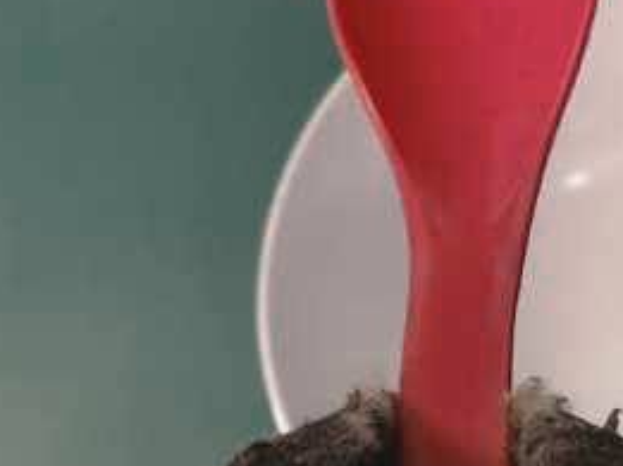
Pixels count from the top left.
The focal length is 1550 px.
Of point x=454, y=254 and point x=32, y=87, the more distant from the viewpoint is point x=32, y=87.
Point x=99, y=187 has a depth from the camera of 44 cm.
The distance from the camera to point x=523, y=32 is 17 cm.
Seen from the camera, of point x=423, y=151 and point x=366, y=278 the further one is point x=366, y=278.
